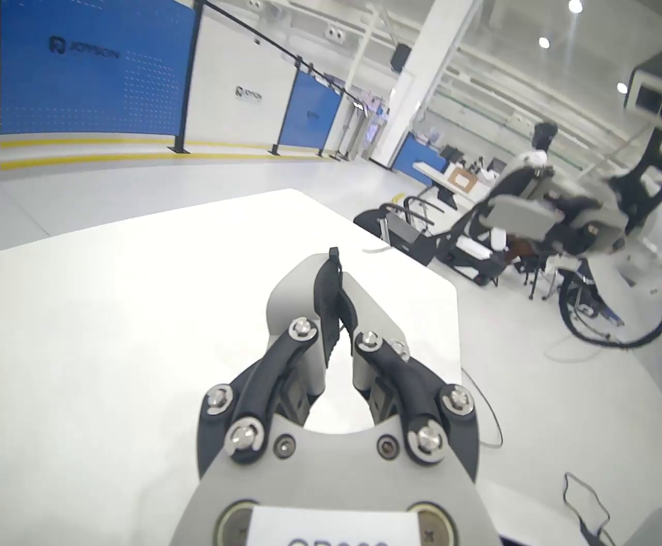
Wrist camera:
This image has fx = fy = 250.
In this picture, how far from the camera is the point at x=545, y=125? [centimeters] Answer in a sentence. From where the picture was taken, the point at x=545, y=125 is about 193.0 centimeters away.
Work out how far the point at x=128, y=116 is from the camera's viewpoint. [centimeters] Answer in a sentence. The distance between the lens and the point at x=128, y=116 is 163.4 centimeters.
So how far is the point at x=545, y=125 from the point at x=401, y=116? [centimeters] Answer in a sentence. Going straight from the point at x=545, y=125 to the point at x=401, y=116 covers 366.0 centimeters.
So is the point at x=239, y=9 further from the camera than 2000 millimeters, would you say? Yes.
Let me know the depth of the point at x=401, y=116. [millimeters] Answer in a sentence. From the lens, the point at x=401, y=116 is about 4977 millimeters away.
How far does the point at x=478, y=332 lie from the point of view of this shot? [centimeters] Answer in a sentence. The z-distance from the camera to the point at x=478, y=332 is 184.8 centimeters.
